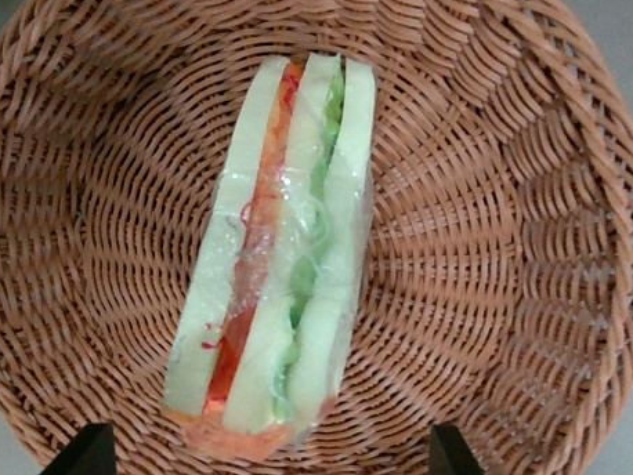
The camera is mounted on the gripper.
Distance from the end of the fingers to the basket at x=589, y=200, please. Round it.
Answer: 6in
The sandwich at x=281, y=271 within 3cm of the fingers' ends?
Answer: no
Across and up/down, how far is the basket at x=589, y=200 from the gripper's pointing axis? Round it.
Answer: right: 4in, then up: 3in
